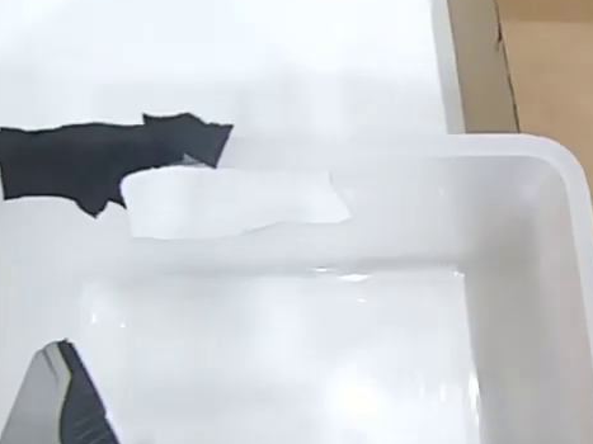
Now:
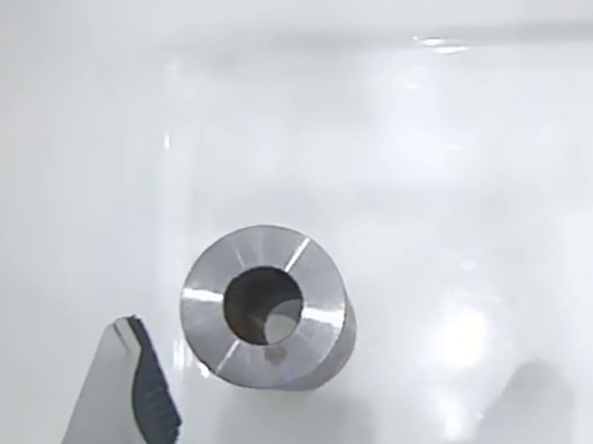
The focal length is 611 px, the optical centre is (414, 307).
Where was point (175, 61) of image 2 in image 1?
[87, 287]
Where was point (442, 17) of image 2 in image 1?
[297, 255]
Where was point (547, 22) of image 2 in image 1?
[376, 255]
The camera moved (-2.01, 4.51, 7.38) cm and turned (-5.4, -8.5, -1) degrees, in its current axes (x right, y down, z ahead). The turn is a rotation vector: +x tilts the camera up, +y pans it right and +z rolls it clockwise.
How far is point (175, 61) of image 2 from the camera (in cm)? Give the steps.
In image 1: (87, 287)
Lens distortion: small
Without the rotation = (87, 287) rotated by (5.4, 8.5, 1) degrees = (195, 227)
Shift in y = 227 - 61 = 166 px
Pixels from centre = 227 - 307 = -80 px
Depth = (focal length * move down - pixels from centre * move ahead) / shift = (611 * 4.51 - (-80) * 7.38) / 166 = (2755.61 - (-590.4)) / 166 = 3346.01 / 166 = 20.2 cm
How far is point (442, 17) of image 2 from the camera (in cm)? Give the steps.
In image 1: (297, 255)
Lens distortion: small
Without the rotation = (297, 255) rotated by (5.4, 8.5, 1) degrees = (390, 196)
Shift in y = 196 - 17 = 179 px
Pixels from centre = 196 - 307 = -111 px
Depth = (focal length * move down - pixels from centre * move ahead) / shift = (611 * 4.51 - (-111) * 7.38) / 179 = (2755.61 - (-819.18)) / 179 = 3574.79 / 179 = 20.0 cm
